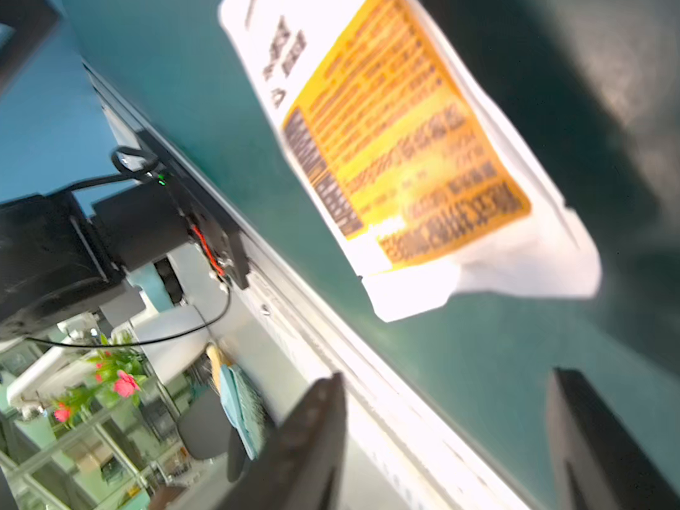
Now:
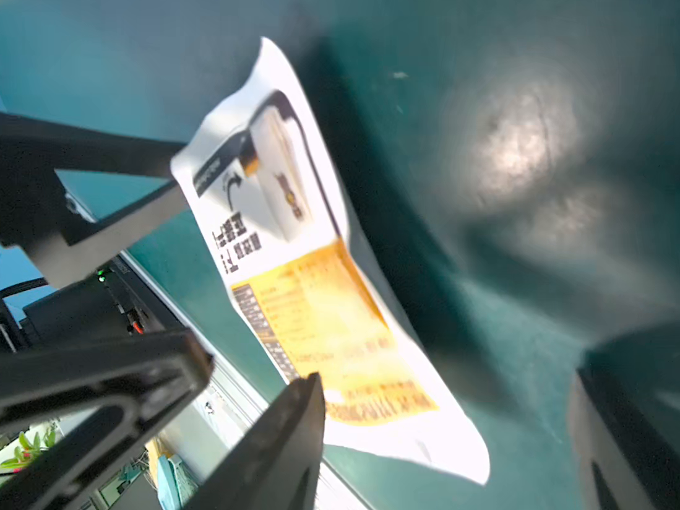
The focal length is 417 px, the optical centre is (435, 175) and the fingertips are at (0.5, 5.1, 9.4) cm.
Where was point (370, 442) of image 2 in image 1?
[436, 285]
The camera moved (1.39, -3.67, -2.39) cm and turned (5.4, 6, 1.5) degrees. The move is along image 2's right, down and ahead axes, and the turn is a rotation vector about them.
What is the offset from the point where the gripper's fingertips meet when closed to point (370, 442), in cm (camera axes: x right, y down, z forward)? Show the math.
In image 1: (436, 285)
Lens distortion: small, but non-square pixels can throw off triangulation
Depth by eye ≈ 14.0 cm
Right of the camera ≈ -2.2 cm
Down from the camera ≈ 8.4 cm
Offset = (right, down, depth) − fingertips = (-2.2, 8.4, 14.0) − (0.5, 5.1, 9.4) = (-2.7, 3.3, 4.6) cm
Would the fingertips close on that exact spot? no
